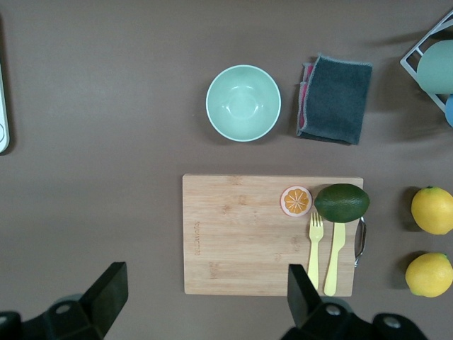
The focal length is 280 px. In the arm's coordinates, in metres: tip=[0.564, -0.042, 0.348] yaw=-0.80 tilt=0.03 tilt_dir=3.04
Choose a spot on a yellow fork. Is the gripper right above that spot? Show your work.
Yellow fork: pixel (316, 229)
Spot straight below the gripper: (224, 178)
Error right in the picture ≈ 0.168 m
Error up in the picture ≈ -0.096 m
Picture right, in the arm's axes = (cos(yaw), sin(yaw)) = (cos(-0.80), sin(-0.80)) = (0.697, -0.717)
Picture up, in the arm's axes = (-sin(yaw), cos(yaw)) = (0.717, 0.697)
Move = error right × picture right + error up × picture up = 0.168 × (0.697, -0.717) + (-0.096) × (0.717, 0.697) = (0.048, -0.187) m
Target = tip + move = (0.564, -0.042) + (0.048, -0.187) = (0.612, -0.229) m
Length of the move = √(0.048² + (-0.187)²) = 0.193 m
Lined up (within 0.02 m)? 0.193 ≥ 0.02, so no
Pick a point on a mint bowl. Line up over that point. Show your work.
Mint bowl: pixel (243, 97)
Spot straight below the gripper: (224, 178)
Error right in the picture ≈ 0.033 m
Error up in the picture ≈ 0.143 m
Picture right, in the arm's axes = (cos(yaw), sin(yaw)) = (cos(-0.80), sin(-0.80)) = (0.697, -0.717)
Picture up, in the arm's axes = (-sin(yaw), cos(yaw)) = (0.717, 0.697)
Move = error right × picture right + error up × picture up = 0.033 × (0.697, -0.717) + 0.143 × (0.717, 0.697) = (0.126, 0.076) m
Target = tip + move = (0.564, -0.042) + (0.126, 0.076) = (0.690, 0.034) m
Length of the move = √(0.126² + 0.076²) = 0.147 m
Lined up already (within 0.02 m)? 0.147 ≥ 0.02, so no
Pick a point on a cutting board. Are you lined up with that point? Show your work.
Cutting board: pixel (243, 242)
Spot straight below the gripper: (224, 178)
Error right in the picture ≈ 0.032 m
Error up in the picture ≈ -0.123 m
Picture right, in the arm's axes = (cos(yaw), sin(yaw)) = (cos(-0.80), sin(-0.80)) = (0.697, -0.717)
Picture up, in the arm's axes = (-sin(yaw), cos(yaw)) = (0.717, 0.697)
Move = error right × picture right + error up × picture up = 0.032 × (0.697, -0.717) + (-0.123) × (0.717, 0.697) = (-0.066, -0.109) m
Target = tip + move = (0.564, -0.042) + (-0.066, -0.109) = (0.498, -0.151) m
Length of the move = √((-0.066)² + (-0.109)²) = 0.127 m
Lined up (within 0.02 m)? 0.127 ≥ 0.02, so no
